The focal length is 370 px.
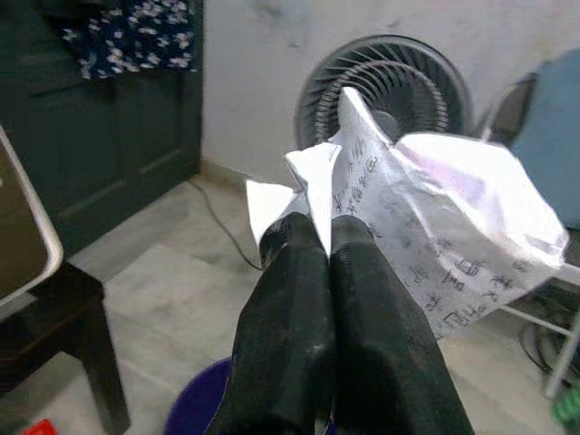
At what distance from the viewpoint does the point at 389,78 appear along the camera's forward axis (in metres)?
0.525

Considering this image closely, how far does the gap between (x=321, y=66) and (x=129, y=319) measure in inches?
31.31

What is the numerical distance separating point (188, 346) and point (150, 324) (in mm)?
119

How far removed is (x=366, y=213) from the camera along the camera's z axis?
0.107m

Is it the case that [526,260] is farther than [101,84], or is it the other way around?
[101,84]

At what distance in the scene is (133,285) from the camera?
105.0 cm

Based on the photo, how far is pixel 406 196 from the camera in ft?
0.323

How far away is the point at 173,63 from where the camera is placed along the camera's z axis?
1.104m

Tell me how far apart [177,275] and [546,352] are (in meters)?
1.089

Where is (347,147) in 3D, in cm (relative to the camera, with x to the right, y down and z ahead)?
(1.7, -2.0, 10.8)

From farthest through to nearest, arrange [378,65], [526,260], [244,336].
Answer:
1. [378,65]
2. [526,260]
3. [244,336]

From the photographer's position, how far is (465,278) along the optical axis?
97 mm

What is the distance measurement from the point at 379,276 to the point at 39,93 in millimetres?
1047

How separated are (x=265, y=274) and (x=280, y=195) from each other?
3.9 cm

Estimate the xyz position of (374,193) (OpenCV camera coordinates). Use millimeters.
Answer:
(24, -6, 104)

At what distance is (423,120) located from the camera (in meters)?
0.532

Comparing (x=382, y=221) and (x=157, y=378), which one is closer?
(x=382, y=221)

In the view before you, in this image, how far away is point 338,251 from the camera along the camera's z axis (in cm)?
7.5

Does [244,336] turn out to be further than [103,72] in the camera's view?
No

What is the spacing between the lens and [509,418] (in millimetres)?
883

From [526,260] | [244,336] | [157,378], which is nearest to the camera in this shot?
[244,336]

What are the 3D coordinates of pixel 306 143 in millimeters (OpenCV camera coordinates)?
(28, -115, 596)

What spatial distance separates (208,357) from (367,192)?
2.994 feet
